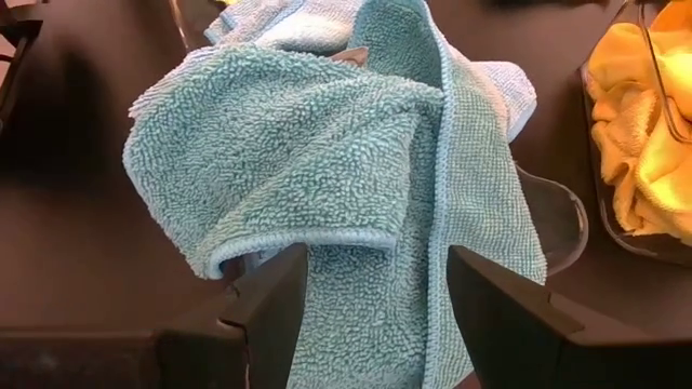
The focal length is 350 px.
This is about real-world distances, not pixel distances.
<question>distance between pixel (x=384, y=95) and pixel (x=478, y=106)? Round it.</question>
<answer>Around 4cm</answer>
<question>Pixel (x=574, y=285) vs pixel (x=384, y=95), which is nearer the lens?</question>
<answer>Pixel (x=384, y=95)</answer>
<question>Is pixel (x=494, y=325) located more distant from the camera compared to pixel (x=369, y=298)? Return a boolean.</question>
<answer>False</answer>
<question>Which object, pixel (x=39, y=227) or pixel (x=478, y=106), has more distance to the camera?</question>
<answer>Pixel (x=39, y=227)</answer>
<question>For this image, determine the depth of pixel (x=327, y=219). Round it.</question>
<answer>Around 12cm</answer>
<question>What is the Euclidean distance between pixel (x=574, y=285) and pixel (x=327, y=219)? Round it.</question>
<answer>Around 24cm</answer>
<question>What's the straight distance from pixel (x=39, y=227) over to pixel (x=494, y=325)? Round it.</question>
<answer>Around 31cm</answer>
